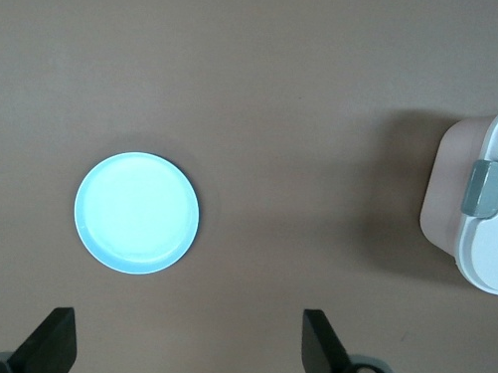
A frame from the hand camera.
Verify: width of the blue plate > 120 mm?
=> yes
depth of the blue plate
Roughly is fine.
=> 587 mm
